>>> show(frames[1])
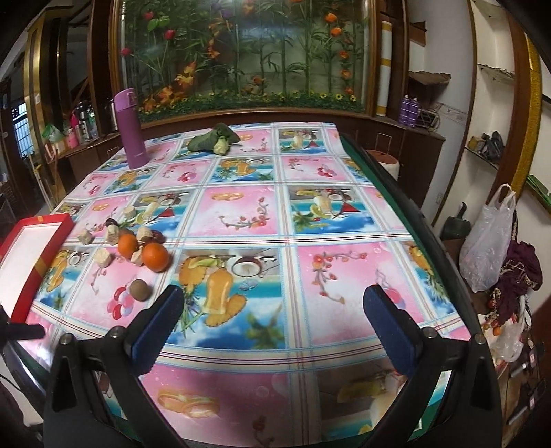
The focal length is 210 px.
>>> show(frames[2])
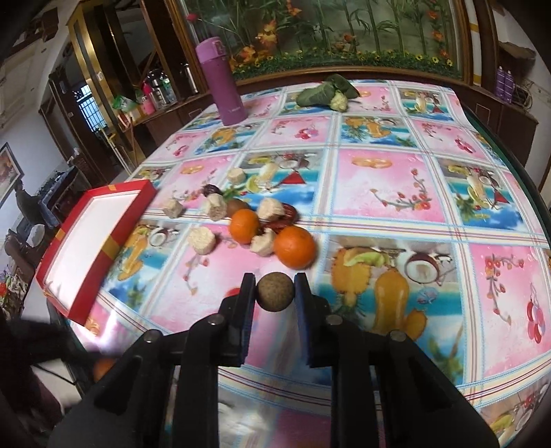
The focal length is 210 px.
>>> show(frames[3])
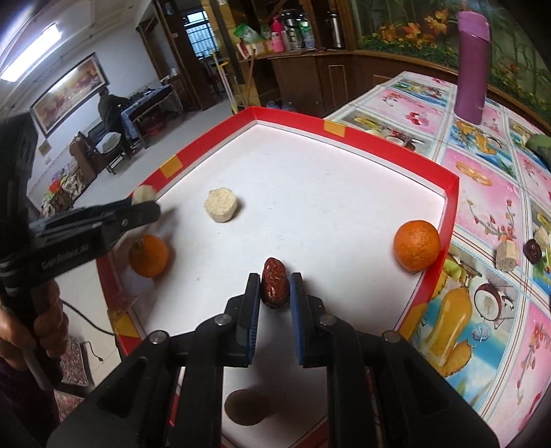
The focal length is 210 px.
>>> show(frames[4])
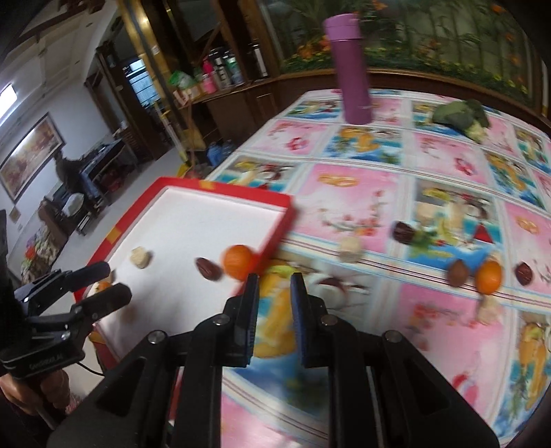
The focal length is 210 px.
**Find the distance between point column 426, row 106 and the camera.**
~12.8 inches.

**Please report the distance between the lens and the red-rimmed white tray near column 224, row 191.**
~10.8 inches.

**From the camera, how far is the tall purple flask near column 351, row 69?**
~10.9 inches.

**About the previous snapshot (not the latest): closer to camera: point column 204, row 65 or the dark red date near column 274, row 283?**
The dark red date near column 274, row 283.

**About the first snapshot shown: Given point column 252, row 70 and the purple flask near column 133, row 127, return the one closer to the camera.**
The purple flask near column 133, row 127.

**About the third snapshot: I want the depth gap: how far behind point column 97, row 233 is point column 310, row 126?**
~4.9 inches.

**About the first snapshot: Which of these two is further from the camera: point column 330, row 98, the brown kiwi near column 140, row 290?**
Point column 330, row 98.

